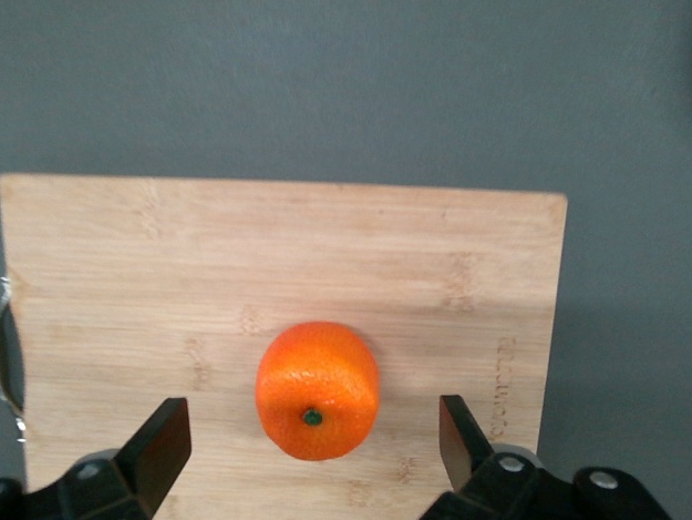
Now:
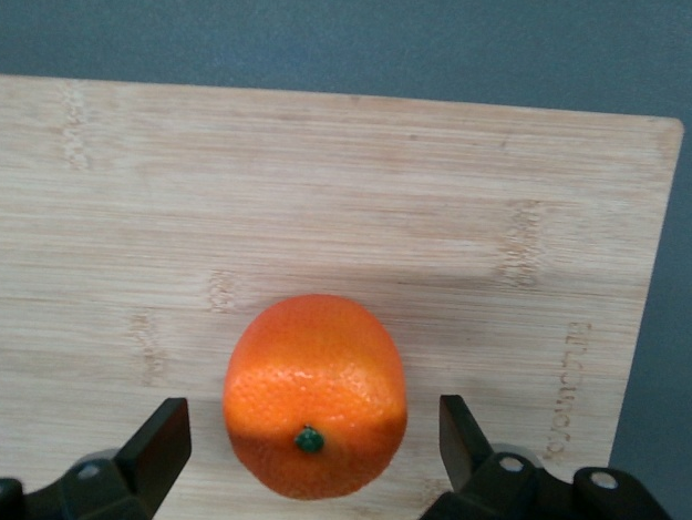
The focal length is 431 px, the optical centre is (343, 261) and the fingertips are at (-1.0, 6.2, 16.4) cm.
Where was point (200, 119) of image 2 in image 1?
[235, 202]
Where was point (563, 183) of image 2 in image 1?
[486, 240]
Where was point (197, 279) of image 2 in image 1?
[233, 312]
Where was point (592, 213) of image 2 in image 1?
[509, 260]
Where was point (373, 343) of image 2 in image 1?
[355, 353]
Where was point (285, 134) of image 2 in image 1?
[293, 211]
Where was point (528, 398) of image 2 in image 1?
[474, 394]
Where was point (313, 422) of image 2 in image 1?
[314, 405]
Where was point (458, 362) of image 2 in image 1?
[421, 367]
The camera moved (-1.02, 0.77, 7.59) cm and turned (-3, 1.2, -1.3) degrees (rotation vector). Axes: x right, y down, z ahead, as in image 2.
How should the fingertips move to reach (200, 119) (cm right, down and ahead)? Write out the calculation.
Match in image 1: (235, 202)
Lens distortion: small
With the camera's turn undone = (235, 202) rotated by (3, -1.2, 1.3) degrees = (226, 176)
Disparity in y = 176 − 119 = 57 px
Pixels from centre = 176 − 261 = -85 px
Depth = (focal length × move down − pixels from centre × move ahead) / disparity = (431 × 0.77 − (-85) × 7.59) / 57 = (331.87 − (-645.15)) / 57 = 977.02 / 57 = 17.1 cm
Right of the camera = (x − centre x) × depth / focal length = (200 − 343) × 17.1 / 431 = -5.7 cm
Down from the camera = (y − centre y) × depth / focal length = (119 − 261) × 17.1 / 431 = -5.6 cm
From the fingertips = (right, down, depth) − fingertips = (-5.7, -5.6, 17.1) − (-1.0, 6.2, 16.4) = (-4.7, -11.8, 0.7) cm
Is that point where the fingertips would close? no
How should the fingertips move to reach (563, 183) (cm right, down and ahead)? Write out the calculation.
Match in image 1: (486, 240)
Lens distortion: small
With the camera's turn undone = (486, 240) rotated by (3, -1.2, 1.3) degrees = (477, 221)
Disparity in x = 477 − 563 = -86 px
Pixels from centre = 477 − 343 = 134 px
Depth = (focal length × move right − pixels from centre × move ahead) / disparity = (431 × (-1.02) − 134 × 7.59) / (-86) = (-439.62 − 1017.06) / (-86) = -1456.68 / (-86) = 16.9 cm
Right of the camera = (x − centre x) × depth / focal length = (563 − 343) × 16.9 / 431 = 8.6 cm
Down from the camera = (y − centre y) × depth / focal length = (183 − 261) × 16.9 / 431 = -3.1 cm
From the fingertips = (right, down, depth) − fingertips = (8.6, -3.1, 16.9) − (-1.0, 6.2, 16.4) = (9.6, -9.3, 0.5) cm
Is that point where the fingertips would close? no
